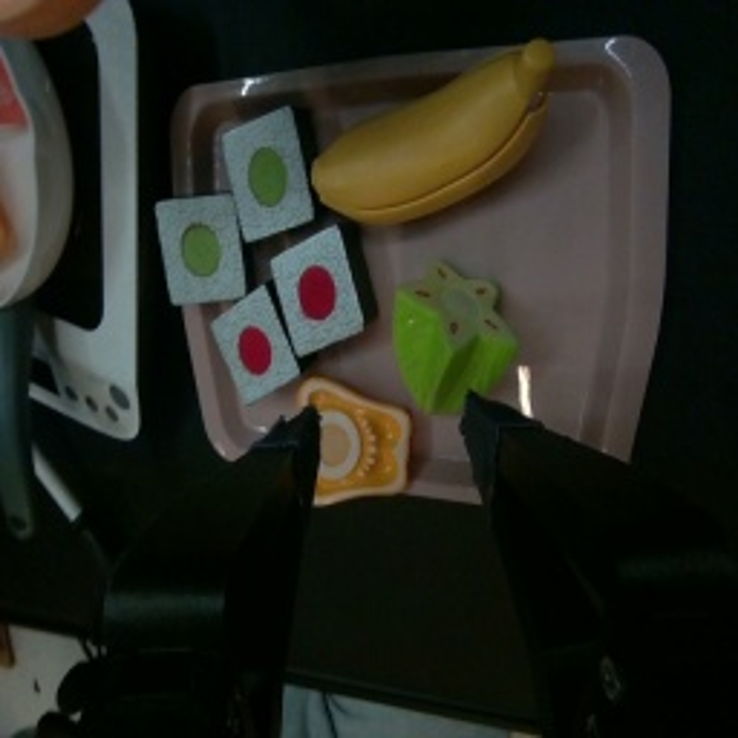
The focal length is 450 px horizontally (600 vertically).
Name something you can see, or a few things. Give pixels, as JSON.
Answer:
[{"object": "banana", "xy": [436, 145]}, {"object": "pink tray", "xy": [621, 260]}]

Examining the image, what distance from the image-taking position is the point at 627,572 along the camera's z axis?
0.070 meters

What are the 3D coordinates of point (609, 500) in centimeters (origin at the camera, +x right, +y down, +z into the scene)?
(4.4, 1.8, 8.2)

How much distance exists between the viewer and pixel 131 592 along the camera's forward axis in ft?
0.233

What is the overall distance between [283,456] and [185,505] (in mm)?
26

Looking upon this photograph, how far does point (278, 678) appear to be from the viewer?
3.99 inches

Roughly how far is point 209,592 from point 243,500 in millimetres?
21

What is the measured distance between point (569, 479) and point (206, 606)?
0.225 ft

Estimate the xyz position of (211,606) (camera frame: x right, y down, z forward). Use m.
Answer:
(-0.024, 0.028, 0.070)

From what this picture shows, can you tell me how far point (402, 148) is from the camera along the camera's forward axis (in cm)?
17.0

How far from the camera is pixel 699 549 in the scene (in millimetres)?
71

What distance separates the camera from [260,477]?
0.325ft

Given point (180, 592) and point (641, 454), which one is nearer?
point (180, 592)

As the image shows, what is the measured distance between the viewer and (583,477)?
0.090 m

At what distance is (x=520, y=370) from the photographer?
0.203 metres

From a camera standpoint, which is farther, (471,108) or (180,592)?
(471,108)
